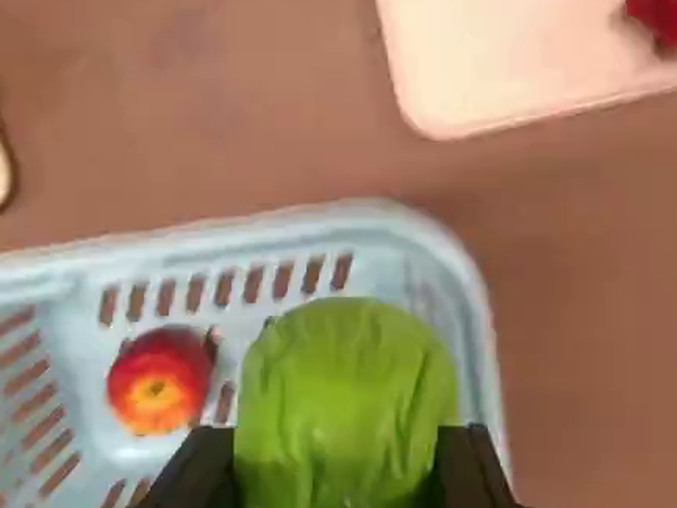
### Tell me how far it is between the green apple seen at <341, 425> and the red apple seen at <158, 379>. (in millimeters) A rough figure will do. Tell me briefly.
Looks like 309 millimetres.

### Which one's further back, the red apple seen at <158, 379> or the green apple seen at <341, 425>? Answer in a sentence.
The red apple is farther.

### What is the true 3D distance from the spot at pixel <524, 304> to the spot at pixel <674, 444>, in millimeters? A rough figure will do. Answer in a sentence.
My estimate is 176 millimetres.

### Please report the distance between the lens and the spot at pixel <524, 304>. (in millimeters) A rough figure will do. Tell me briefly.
Close to 441 millimetres.

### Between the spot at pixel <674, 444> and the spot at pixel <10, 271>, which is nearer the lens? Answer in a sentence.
Pretty sure it's the spot at pixel <10, 271>.

